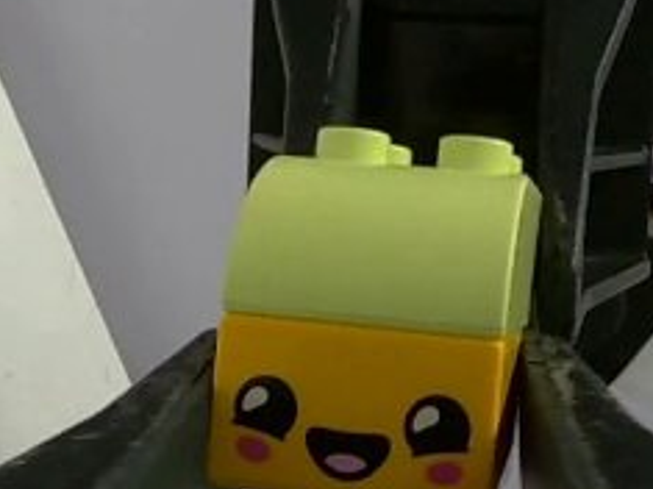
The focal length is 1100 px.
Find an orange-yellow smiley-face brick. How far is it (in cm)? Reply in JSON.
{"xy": [357, 415], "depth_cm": 12.1}
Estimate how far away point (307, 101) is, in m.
0.18
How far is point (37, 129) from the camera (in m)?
0.71
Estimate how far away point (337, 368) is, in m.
0.12
